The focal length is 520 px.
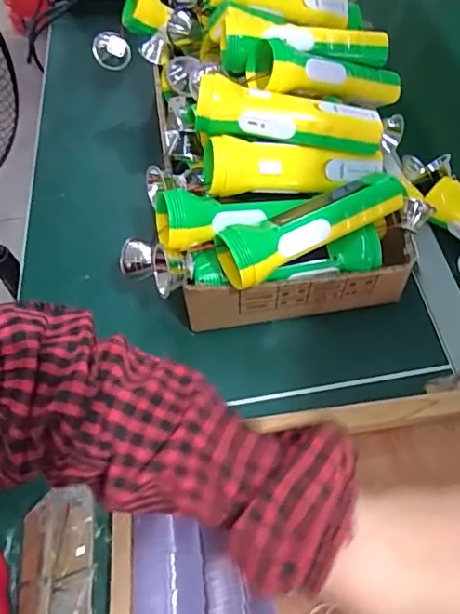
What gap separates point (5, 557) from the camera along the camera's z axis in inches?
16.55

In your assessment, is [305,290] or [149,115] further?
[149,115]

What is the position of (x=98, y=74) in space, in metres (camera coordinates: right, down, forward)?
(-0.182, -0.321, 0.699)

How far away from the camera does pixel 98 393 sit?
0.296 m

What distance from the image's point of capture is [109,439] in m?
0.290

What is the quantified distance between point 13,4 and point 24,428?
229.1 cm

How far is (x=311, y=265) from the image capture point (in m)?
0.444

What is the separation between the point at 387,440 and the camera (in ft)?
1.465

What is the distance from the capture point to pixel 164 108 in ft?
1.832

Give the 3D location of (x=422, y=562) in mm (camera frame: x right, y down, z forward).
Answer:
(93, 122, 260)

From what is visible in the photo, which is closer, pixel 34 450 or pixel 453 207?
pixel 34 450

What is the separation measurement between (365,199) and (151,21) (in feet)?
1.233

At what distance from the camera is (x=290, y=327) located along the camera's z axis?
0.505 metres

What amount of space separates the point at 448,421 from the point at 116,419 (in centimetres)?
29.8

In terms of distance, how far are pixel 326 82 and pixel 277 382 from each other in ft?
0.935

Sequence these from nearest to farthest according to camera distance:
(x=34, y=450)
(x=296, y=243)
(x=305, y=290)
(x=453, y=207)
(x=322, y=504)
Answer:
1. (x=322, y=504)
2. (x=34, y=450)
3. (x=296, y=243)
4. (x=305, y=290)
5. (x=453, y=207)

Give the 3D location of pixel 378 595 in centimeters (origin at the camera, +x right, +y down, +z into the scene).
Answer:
(7.0, 13.2, 25.3)

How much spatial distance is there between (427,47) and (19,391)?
1.217m

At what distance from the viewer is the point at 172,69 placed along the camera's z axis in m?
0.537

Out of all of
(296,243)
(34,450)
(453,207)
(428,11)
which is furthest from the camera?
(428,11)

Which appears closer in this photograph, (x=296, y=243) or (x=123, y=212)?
(x=296, y=243)

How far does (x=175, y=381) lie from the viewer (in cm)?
31.6

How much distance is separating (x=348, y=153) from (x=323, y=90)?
7.6 centimetres
